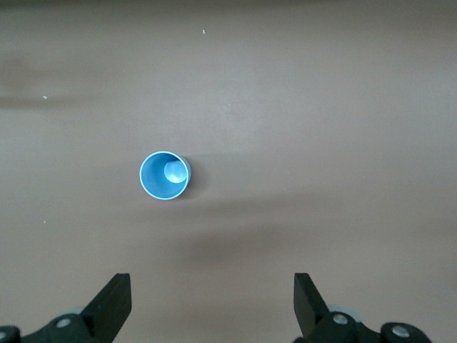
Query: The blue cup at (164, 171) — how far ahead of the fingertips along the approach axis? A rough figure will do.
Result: approx. 38 centimetres
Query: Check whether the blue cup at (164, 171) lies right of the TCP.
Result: nope
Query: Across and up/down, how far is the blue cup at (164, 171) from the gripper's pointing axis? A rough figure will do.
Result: 12 centimetres left, 4 centimetres up
